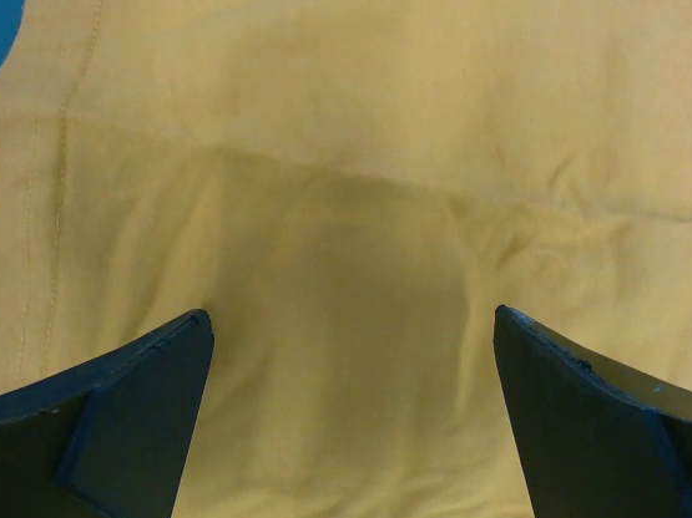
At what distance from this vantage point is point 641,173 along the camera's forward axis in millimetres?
180

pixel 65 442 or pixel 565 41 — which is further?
pixel 565 41

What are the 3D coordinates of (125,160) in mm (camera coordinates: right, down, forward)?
(-69, -31, 152)

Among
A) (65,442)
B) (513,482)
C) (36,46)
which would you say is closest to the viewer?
(65,442)

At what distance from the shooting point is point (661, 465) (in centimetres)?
6.8

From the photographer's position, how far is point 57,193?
0.488 ft

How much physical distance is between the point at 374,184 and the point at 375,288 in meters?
0.035

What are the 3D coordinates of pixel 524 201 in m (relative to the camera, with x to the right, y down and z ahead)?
(0.063, -0.021, 0.173)

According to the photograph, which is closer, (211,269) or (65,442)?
(65,442)

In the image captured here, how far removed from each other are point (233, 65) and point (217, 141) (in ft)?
0.084

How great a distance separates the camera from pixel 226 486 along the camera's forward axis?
0.154 metres

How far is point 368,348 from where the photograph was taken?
0.534 feet

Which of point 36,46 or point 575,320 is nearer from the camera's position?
point 36,46

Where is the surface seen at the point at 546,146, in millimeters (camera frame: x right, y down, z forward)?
(72, -41, 174)

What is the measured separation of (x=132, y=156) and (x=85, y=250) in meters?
0.033

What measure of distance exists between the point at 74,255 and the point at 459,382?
0.432ft

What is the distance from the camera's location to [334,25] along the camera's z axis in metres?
0.164

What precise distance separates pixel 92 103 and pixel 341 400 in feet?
0.404

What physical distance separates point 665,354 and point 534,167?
0.282 feet

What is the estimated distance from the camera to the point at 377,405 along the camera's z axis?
0.163 m

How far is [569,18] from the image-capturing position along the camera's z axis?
0.177 m

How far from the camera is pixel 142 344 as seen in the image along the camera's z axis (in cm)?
11.2

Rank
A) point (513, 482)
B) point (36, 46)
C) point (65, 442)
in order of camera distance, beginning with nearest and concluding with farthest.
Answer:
point (65, 442) → point (36, 46) → point (513, 482)
